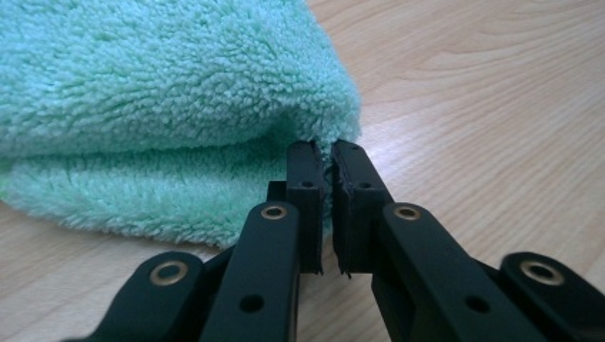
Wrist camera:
<question>Estimate the camera's range to the green towel at (150, 100). Measure in mm.</question>
<answer>Roughly 77 mm from the viewpoint.</answer>
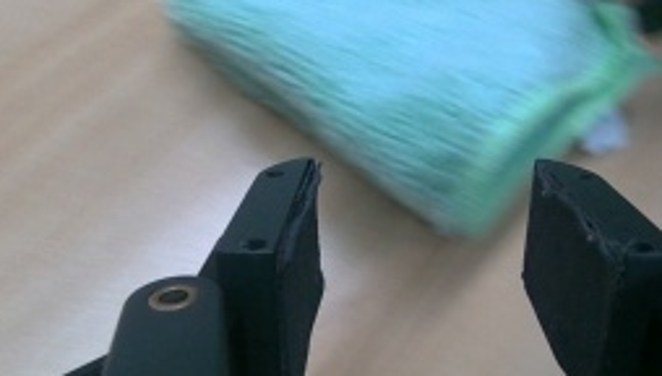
<question>Estimate the camera's range to the small white tag at (603, 134). Measure in mm.</question>
<answer>Roughly 200 mm from the viewpoint.</answer>
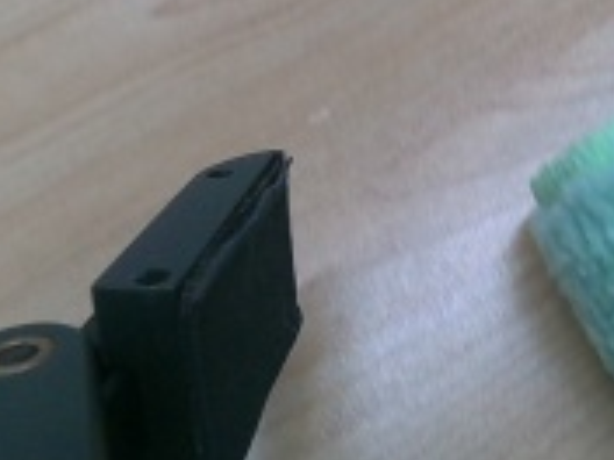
<question>Estimate the camera's range to the surface at (514, 322). Measure in mm.</question>
<answer>Roughly 117 mm from the viewpoint.</answer>
